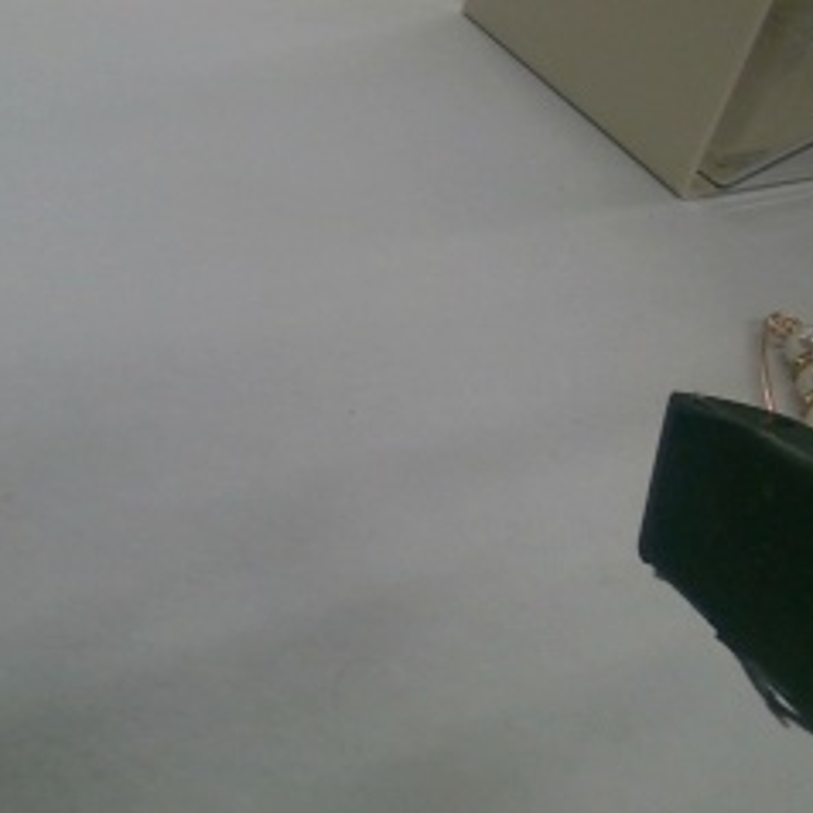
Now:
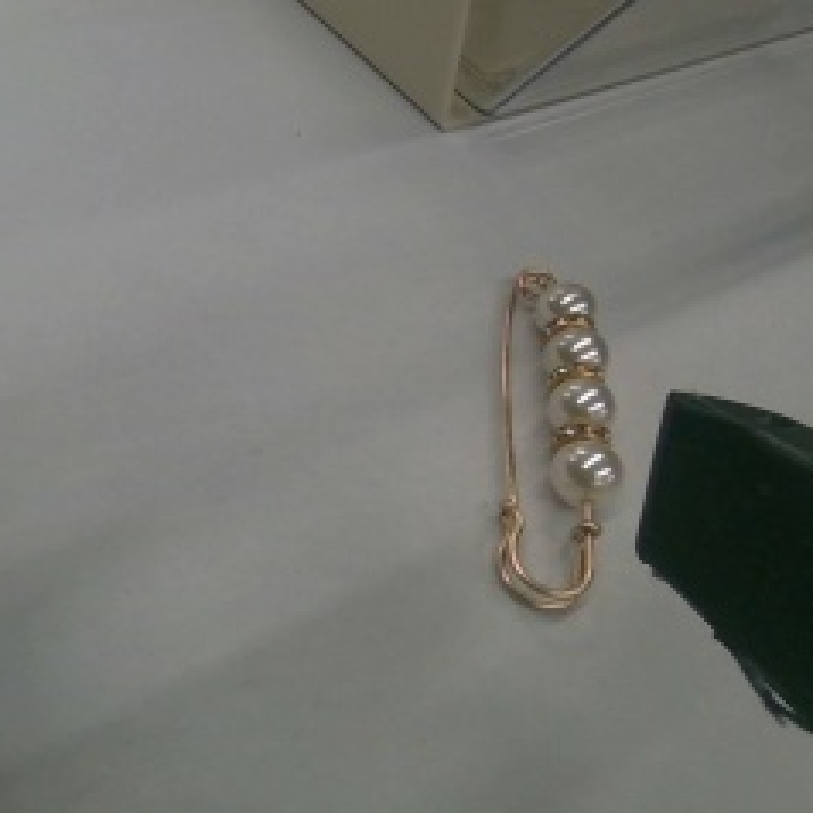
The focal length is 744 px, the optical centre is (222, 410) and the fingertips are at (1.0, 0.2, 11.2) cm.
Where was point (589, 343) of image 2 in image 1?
out of view
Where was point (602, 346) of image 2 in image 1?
out of view
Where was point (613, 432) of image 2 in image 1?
out of view
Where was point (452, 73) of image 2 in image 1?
[700, 151]
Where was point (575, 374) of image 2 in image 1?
out of view
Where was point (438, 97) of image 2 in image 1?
[683, 171]
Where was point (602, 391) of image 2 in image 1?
out of view
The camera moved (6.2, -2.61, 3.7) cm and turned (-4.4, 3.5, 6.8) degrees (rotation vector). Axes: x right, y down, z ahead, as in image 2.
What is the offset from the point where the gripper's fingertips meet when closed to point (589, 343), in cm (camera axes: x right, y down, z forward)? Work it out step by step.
Match in image 1: out of view, so can't triangulate
Depth ~ 14.3 cm
Right of the camera = (x - centre x) * depth / focal length = (589 - 222) * 14.3 / 744 = 7.1 cm
Down from the camera = (y - centre y) * depth / focal length = (343 - 410) * 14.3 / 744 = -1.3 cm
From the fingertips = (right, down, depth) - fingertips = (7.1, -1.3, 14.3) - (1.0, 0.2, 11.2) = (6.1, -1.5, 3.1) cm
Between the fingers? no
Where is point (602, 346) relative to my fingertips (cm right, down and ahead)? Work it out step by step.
Match in image 1: out of view, so can't triangulate
Depth ~ 14.3 cm
Right of the camera = (x - centre x) * depth / focal length = (602 - 222) * 14.3 / 744 = 7.3 cm
Down from the camera = (y - centre y) * depth / focal length = (346 - 410) * 14.3 / 744 = -1.2 cm
From the fingertips = (right, down, depth) - fingertips = (7.3, -1.2, 14.3) - (1.0, 0.2, 11.2) = (6.3, -1.4, 3.1) cm
Between the fingers? no
